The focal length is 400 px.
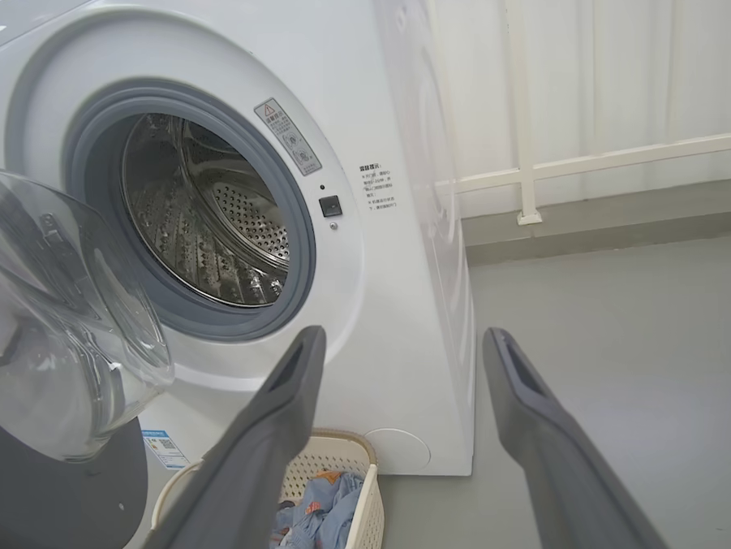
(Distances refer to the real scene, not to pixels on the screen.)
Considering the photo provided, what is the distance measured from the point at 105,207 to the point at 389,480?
0.56m

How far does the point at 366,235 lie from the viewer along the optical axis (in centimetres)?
41.4

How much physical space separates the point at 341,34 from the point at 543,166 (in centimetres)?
88.1

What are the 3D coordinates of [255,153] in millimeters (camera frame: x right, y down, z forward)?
(-113, -123, 414)

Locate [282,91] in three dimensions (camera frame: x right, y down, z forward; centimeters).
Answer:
(-7.8, -17.2, 37.8)

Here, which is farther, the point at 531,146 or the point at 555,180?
the point at 555,180

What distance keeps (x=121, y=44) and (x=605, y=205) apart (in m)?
1.20

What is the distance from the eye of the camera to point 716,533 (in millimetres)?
422

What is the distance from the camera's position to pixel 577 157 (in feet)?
3.49

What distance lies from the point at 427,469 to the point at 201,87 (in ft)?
1.84

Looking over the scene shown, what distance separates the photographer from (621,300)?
0.84 m

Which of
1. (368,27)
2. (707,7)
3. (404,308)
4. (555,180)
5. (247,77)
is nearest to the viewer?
(368,27)

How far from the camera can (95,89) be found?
0.43 m

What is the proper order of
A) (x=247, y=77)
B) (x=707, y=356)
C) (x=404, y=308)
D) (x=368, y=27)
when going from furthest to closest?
(x=707, y=356), (x=404, y=308), (x=247, y=77), (x=368, y=27)

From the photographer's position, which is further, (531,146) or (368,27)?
(531,146)

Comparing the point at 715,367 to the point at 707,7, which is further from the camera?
the point at 707,7

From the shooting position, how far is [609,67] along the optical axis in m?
0.95

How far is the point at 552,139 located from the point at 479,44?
1.066ft

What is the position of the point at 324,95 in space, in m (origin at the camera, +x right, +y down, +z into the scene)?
(-0.038, -0.160, 0.358)

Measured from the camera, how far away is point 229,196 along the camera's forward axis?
2.618ft

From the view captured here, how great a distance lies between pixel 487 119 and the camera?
3.452ft

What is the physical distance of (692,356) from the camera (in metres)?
0.66

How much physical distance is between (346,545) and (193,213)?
0.62m
